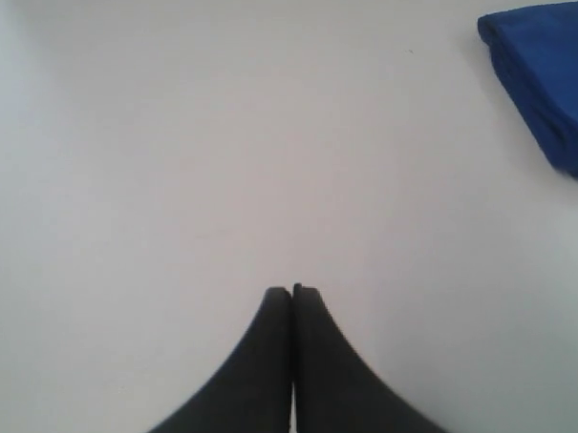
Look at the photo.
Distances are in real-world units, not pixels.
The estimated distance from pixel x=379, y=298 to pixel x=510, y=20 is two hundred sixty-three millimetres.
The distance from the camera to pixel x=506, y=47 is three hundred forty-eight millimetres.
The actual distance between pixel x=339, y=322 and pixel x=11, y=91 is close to three hundred forty-three millimetres.
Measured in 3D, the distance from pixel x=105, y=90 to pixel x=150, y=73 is thirty-nine millimetres.
